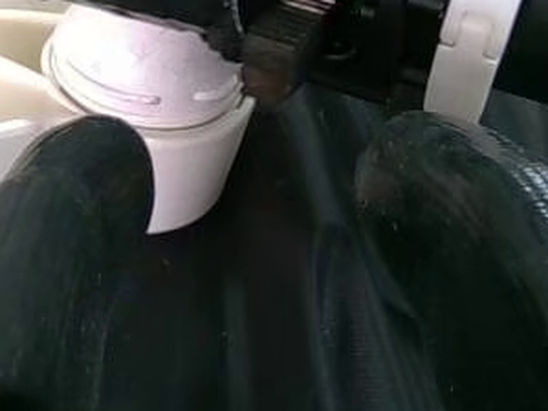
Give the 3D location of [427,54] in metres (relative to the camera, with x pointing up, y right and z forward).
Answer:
(0.024, 0.024, 0.120)

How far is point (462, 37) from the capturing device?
0.365 feet

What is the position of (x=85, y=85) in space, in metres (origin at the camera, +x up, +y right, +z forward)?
(0.025, -0.040, 0.152)

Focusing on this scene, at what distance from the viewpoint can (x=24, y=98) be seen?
6.25 inches

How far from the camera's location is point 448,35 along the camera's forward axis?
0.112 metres

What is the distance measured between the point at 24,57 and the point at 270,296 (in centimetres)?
8.3

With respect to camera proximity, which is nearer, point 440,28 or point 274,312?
point 440,28

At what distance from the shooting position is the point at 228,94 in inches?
6.42

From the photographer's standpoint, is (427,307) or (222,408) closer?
(427,307)

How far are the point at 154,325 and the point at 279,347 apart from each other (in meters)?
0.029

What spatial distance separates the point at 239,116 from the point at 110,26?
0.040 meters

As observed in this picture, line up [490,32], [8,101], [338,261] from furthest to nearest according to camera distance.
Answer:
1. [338,261]
2. [8,101]
3. [490,32]

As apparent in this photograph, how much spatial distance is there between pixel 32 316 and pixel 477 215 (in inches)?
1.66

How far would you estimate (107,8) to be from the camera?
0.115 metres

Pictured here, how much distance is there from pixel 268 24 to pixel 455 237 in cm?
4.8

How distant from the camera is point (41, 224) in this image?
6.9 cm

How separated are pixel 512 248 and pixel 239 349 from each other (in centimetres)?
11.1

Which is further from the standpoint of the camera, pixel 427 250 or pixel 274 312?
pixel 274 312

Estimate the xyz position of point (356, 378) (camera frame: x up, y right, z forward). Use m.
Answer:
(-0.038, 0.018, 0.176)

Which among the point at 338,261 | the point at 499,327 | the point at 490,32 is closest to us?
the point at 499,327

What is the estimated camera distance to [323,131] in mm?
231

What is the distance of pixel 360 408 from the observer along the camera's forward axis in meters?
0.171

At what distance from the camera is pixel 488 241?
0.072m
